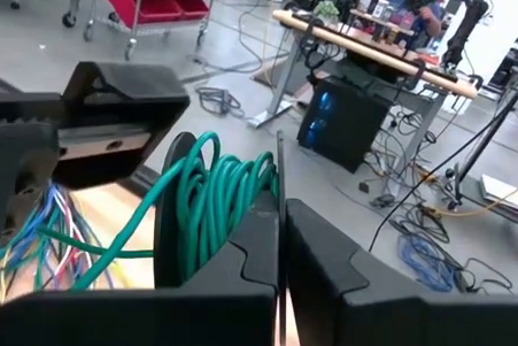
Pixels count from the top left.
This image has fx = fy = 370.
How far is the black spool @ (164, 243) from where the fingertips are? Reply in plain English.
Straight-line range from the fingertips to the black spool @ (164, 243): 3.5 cm.

